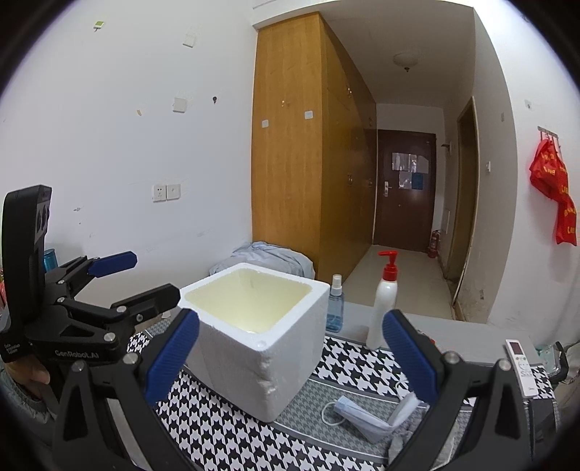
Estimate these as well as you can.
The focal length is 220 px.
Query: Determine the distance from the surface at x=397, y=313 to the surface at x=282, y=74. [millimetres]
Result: 1803
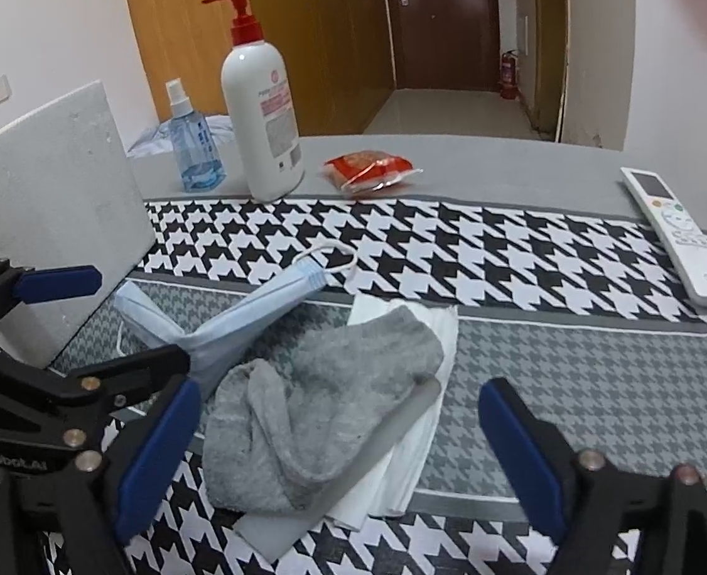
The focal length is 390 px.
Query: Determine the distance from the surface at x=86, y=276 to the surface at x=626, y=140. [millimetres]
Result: 1352
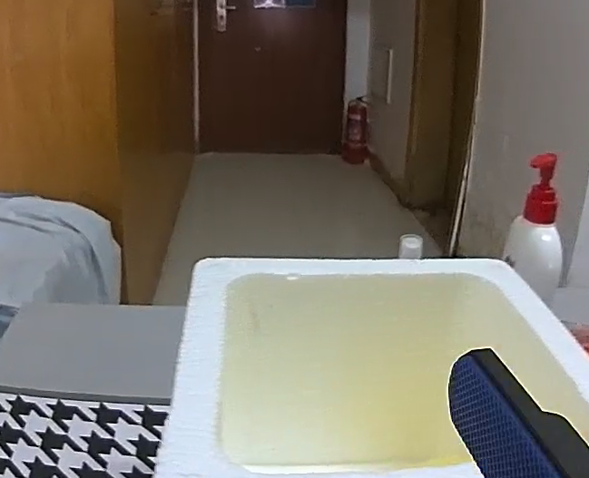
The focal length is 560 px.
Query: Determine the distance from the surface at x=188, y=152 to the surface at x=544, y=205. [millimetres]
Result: 3032
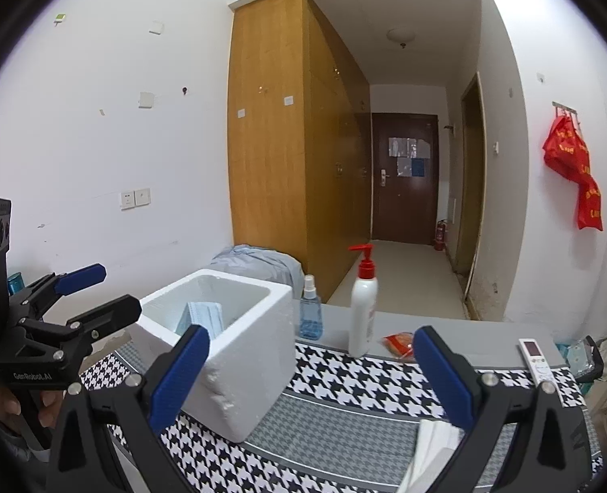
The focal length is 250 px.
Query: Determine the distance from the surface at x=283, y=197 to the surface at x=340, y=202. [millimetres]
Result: 762
